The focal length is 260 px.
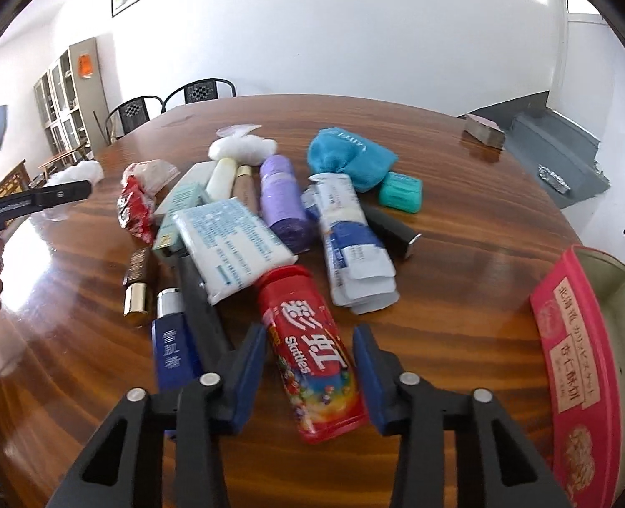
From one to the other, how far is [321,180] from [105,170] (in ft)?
1.385

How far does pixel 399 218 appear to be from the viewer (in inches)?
8.43

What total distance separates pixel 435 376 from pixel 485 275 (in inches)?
3.97

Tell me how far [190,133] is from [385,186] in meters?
0.387

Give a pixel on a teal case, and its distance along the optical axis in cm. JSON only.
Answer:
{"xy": [399, 191], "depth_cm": 22.0}

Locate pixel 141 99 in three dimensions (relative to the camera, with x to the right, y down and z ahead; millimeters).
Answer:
(-1463, -1366, 1567)

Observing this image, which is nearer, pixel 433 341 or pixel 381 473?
pixel 381 473

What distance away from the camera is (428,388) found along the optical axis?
0.227 ft

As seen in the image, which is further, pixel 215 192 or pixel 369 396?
pixel 215 192

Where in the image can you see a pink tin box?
(576, 376)

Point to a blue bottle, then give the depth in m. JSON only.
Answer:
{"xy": [174, 347], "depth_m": 0.106}

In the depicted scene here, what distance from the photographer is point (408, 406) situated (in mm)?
65

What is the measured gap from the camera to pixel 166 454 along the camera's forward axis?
0.083m

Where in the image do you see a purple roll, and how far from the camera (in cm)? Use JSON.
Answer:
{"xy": [282, 197], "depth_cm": 18.0}

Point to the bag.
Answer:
(80, 174)

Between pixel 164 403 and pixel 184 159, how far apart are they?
13.18 inches

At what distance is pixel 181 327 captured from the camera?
11.4 cm

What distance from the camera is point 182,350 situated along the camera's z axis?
0.105 meters

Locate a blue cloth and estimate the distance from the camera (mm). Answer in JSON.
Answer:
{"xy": [347, 155], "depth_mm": 204}

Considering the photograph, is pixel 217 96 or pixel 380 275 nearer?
pixel 380 275

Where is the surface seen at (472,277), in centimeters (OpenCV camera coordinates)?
(12.2, 1.6, 16.9)

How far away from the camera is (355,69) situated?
54.93 inches

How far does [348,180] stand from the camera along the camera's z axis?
187 millimetres
